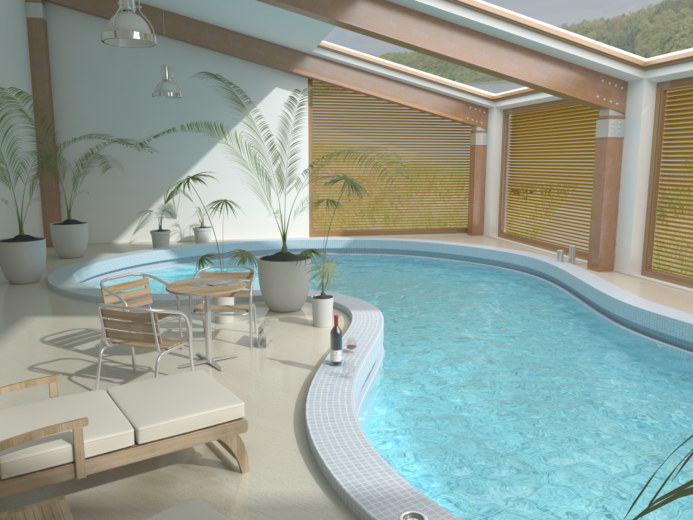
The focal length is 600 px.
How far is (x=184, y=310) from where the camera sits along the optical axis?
290 inches

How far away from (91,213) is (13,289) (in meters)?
4.83

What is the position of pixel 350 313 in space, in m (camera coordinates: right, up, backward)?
(0.05, -0.63, -6.99)

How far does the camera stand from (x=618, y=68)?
904 centimetres

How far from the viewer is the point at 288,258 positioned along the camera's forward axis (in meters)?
7.15

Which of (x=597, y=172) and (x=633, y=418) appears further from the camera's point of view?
(x=597, y=172)

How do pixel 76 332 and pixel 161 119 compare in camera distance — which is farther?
pixel 161 119

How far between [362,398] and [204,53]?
10175mm

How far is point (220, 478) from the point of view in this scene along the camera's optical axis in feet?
11.4

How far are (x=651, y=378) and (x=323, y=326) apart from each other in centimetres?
332

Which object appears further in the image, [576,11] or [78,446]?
[576,11]

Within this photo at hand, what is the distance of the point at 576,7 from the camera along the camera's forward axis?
57.9 ft

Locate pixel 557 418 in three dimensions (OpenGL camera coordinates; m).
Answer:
(1.73, -1.30, -4.90)

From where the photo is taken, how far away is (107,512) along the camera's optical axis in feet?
10.3

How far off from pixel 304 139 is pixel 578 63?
6.47 meters

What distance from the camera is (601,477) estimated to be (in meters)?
3.99

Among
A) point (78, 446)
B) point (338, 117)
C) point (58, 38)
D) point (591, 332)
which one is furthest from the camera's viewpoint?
point (338, 117)

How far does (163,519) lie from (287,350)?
138 inches

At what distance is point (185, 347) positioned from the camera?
590cm

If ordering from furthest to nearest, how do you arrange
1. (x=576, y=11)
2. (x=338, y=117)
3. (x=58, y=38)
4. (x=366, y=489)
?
1. (x=576, y=11)
2. (x=338, y=117)
3. (x=58, y=38)
4. (x=366, y=489)

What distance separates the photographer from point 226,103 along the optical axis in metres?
13.3

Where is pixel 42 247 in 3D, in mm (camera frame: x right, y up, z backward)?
(-4545, 187, -8967)

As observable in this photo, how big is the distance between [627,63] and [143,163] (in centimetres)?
965
